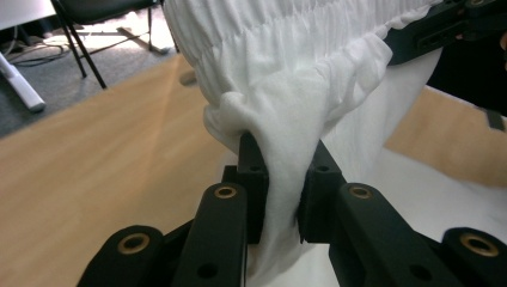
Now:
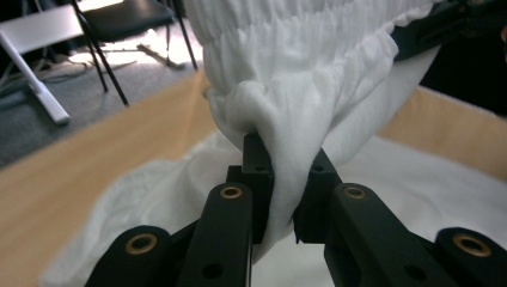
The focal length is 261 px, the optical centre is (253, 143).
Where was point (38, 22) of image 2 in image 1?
[6, 1]
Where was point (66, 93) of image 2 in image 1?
[41, 78]
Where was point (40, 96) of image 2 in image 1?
[11, 80]
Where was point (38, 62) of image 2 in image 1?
[10, 44]
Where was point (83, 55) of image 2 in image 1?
[58, 37]
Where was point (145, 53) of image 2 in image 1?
[125, 36]
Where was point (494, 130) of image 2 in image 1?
[468, 120]
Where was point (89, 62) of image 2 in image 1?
[65, 45]
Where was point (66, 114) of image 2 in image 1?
[41, 100]
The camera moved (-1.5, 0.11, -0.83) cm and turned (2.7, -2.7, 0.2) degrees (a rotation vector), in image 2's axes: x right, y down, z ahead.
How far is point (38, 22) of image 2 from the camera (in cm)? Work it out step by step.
In image 1: (6, 1)
Lens distortion: small
Corrected for the turn = (6, 1) rotated by (-2.7, 2.7, -0.2) degrees = (33, 23)
Parallax in x = 33 - 38 = -5 px, too small to triangulate
Depth by eye ≈ 140.7 cm
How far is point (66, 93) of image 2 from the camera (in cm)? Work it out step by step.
In image 1: (41, 78)
Lens distortion: small
Corrected for the turn = (41, 78) rotated by (-2.7, 2.7, -0.2) degrees = (62, 94)
Parallax in x = 62 - 66 = -4 px, too small to triangulate
Depth by eye ≈ 156.6 cm
